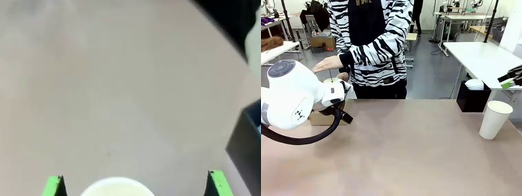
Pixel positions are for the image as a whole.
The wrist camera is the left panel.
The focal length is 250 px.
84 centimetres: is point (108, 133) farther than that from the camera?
Nope
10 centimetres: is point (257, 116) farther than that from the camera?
Yep
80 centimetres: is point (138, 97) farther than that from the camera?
Nope
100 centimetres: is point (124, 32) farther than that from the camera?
Nope
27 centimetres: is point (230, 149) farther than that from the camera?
Yep
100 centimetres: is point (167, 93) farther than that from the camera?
Nope
